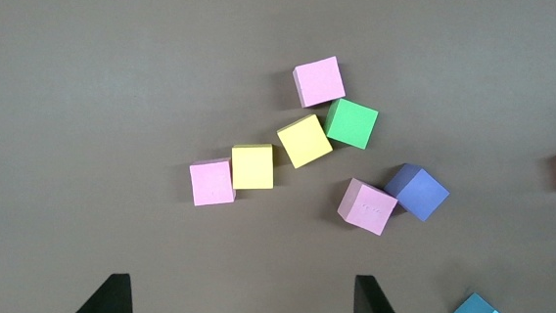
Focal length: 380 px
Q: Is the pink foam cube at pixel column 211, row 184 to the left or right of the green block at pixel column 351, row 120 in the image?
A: Left
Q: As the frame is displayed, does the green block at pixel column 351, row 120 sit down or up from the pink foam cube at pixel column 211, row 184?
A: Up
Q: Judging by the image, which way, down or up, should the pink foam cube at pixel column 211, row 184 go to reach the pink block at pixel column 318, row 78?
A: Up
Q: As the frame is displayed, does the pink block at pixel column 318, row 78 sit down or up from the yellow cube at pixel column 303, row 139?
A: Up
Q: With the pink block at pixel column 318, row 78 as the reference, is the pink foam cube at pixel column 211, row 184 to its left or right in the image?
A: Left
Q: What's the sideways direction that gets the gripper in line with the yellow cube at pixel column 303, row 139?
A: Right
